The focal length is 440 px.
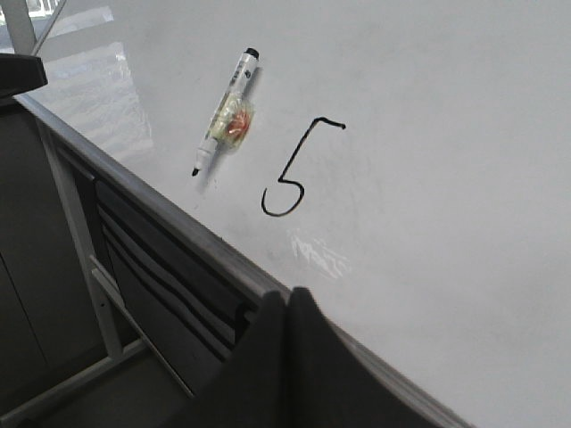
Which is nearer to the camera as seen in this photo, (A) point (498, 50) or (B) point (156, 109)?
(A) point (498, 50)

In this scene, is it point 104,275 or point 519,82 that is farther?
point 104,275

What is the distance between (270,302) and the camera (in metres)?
0.104

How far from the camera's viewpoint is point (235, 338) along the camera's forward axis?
0.504 metres

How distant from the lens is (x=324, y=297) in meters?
0.315

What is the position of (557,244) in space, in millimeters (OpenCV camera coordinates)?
(148, 22, 244)

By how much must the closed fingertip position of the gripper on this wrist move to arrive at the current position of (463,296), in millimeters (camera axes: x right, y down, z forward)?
(104, 23, 146)

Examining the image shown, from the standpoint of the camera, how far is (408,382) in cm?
26.4

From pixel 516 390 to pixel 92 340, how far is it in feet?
3.814

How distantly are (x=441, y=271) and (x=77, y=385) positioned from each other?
1.200 metres

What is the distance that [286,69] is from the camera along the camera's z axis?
411 mm

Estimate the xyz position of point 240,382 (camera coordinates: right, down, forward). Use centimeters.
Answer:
(-0.8, 3.0, 7.3)

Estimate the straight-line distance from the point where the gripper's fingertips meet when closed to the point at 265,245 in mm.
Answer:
245

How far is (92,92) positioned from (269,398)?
25.40 inches

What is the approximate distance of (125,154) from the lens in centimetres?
52.3

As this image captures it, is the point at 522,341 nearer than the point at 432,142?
Yes

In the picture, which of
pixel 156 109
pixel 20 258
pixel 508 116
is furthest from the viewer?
pixel 20 258

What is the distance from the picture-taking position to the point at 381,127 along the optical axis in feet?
1.091

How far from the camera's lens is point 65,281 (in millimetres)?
1054

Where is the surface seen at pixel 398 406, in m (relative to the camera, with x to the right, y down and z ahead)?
(0.016, 0.030, 0.066)

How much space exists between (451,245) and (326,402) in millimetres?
231

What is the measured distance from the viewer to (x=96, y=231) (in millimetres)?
901

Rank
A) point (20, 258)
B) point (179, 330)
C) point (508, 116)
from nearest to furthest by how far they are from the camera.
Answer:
point (508, 116) → point (179, 330) → point (20, 258)

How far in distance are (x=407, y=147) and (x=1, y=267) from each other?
961mm

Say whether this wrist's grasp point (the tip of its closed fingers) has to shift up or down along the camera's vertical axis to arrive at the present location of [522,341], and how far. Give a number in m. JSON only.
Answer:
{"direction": "down", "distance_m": 0.042}

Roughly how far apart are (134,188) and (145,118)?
93 millimetres

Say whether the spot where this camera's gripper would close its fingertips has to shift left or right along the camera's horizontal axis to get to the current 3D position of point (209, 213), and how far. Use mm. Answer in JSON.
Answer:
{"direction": "left", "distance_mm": 76}
